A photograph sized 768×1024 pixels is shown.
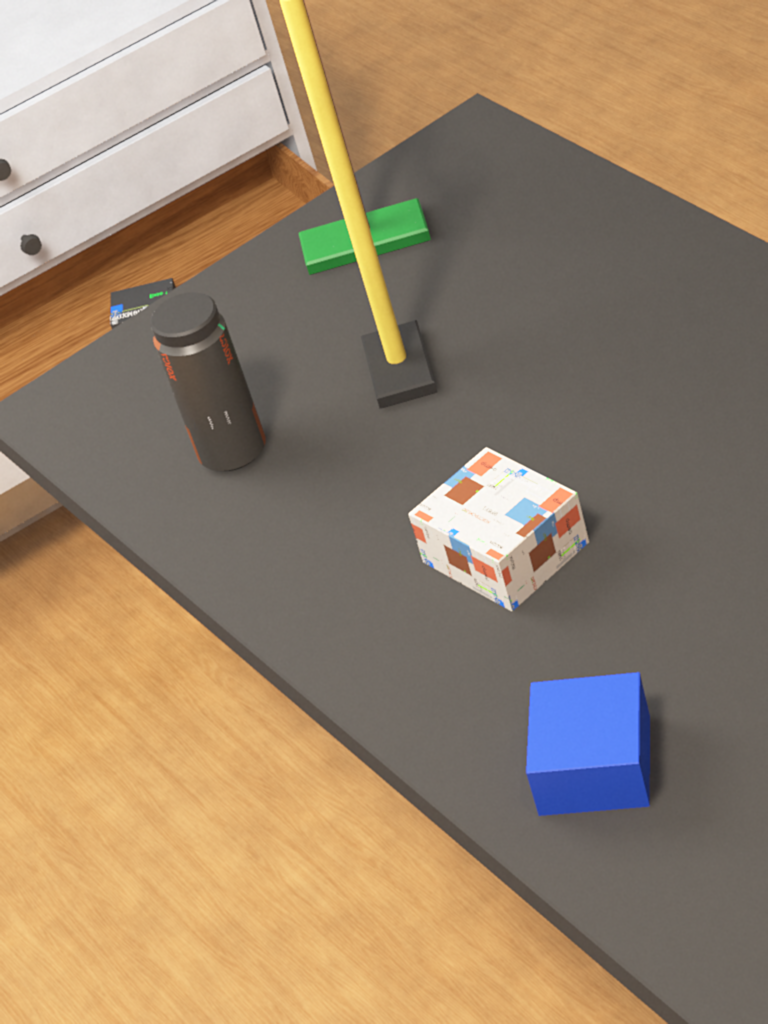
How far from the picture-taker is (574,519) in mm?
1872

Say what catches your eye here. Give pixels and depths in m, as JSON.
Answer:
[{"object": "box", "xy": [499, 528], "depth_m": 1.851}]

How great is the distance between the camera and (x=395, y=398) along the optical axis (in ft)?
6.779

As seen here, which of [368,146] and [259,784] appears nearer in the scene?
[259,784]

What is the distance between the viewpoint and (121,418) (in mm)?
2146

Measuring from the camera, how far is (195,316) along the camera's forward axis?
1968mm

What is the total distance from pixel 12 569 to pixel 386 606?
148.1 cm

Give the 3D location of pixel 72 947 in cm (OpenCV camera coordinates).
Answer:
(-35.6, 49.8, 278.6)

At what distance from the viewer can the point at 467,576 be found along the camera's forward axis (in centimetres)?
188.0

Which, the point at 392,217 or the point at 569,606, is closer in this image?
the point at 569,606

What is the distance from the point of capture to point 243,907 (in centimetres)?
277.1

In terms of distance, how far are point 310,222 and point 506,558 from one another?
581mm

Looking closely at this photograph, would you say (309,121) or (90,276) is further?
(309,121)

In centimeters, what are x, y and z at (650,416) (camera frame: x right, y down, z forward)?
(21.7, -7.8, 198.7)

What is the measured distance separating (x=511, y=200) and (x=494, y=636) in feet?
1.820

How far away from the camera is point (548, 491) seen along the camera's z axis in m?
1.868

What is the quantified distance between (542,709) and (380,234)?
25.88 inches

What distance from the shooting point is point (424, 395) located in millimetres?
2069
